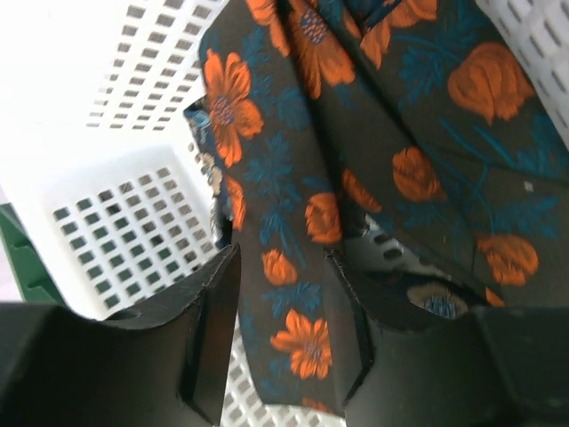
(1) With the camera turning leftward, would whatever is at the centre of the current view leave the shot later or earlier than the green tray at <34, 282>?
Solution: Earlier
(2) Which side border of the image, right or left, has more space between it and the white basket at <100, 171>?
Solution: Right
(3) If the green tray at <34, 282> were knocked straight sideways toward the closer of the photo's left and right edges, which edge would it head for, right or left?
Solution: Left
